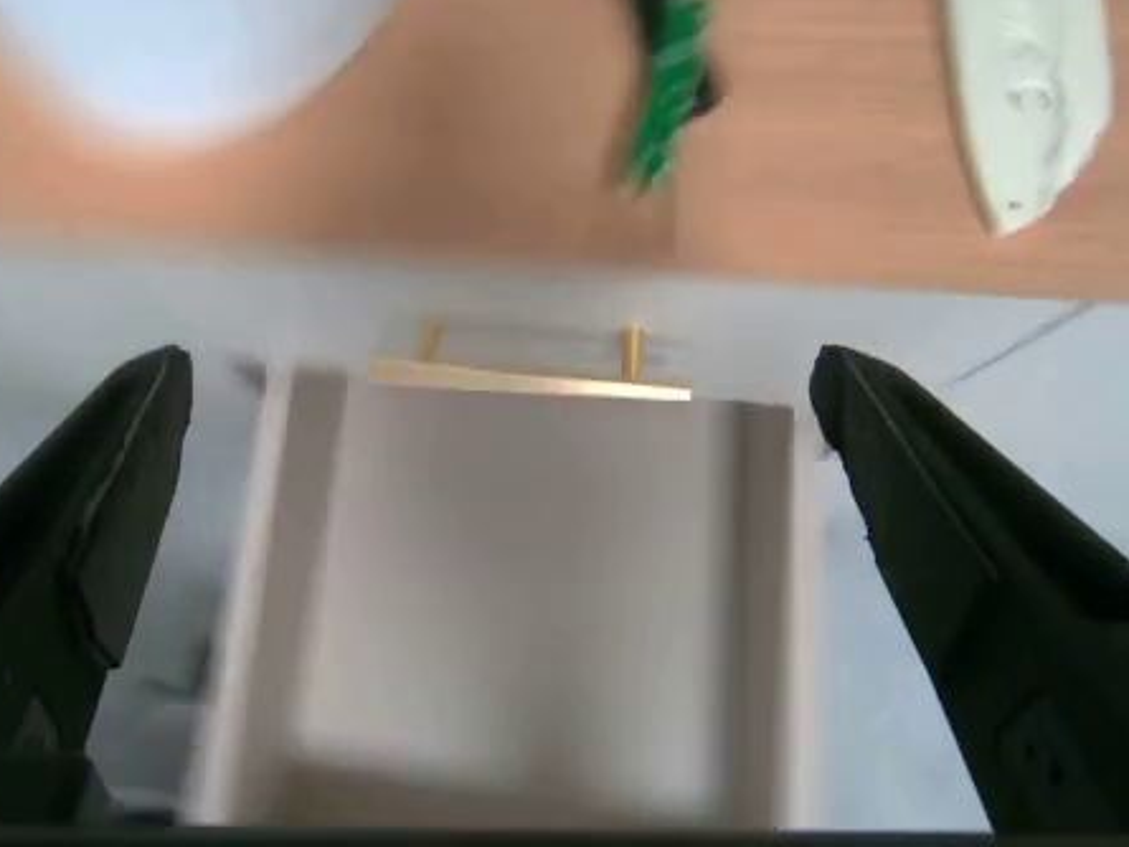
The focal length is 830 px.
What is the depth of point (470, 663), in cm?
62.6
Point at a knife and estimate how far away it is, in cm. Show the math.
Position in the image: (1031, 62)
Opposite edges: (952, 87), (1112, 74)
Size in the image = √((1112 − 952)² + (87 − 74)²) = 161 px
Real size ≈ 4.5 cm
Depth = focal length × real size ÷ size in the image = 830 × 4.5 ÷ 161 = 23.2 cm
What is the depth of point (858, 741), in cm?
84.7
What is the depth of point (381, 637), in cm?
64.0
